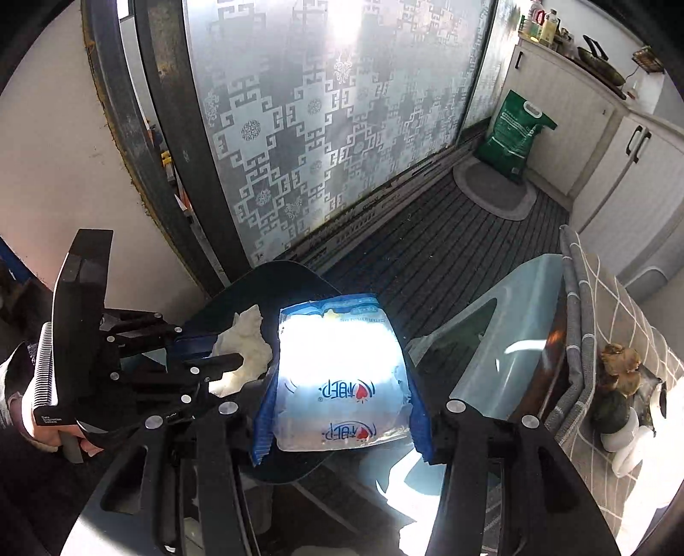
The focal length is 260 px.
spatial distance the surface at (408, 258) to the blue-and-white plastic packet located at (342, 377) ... 65.1 cm
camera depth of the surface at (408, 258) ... 70.9 cm
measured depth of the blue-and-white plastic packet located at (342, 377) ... 9.7 cm
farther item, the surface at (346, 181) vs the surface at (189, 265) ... the surface at (346, 181)
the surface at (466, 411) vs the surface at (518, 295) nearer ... the surface at (466, 411)
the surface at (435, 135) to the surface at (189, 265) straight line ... 77.6 cm
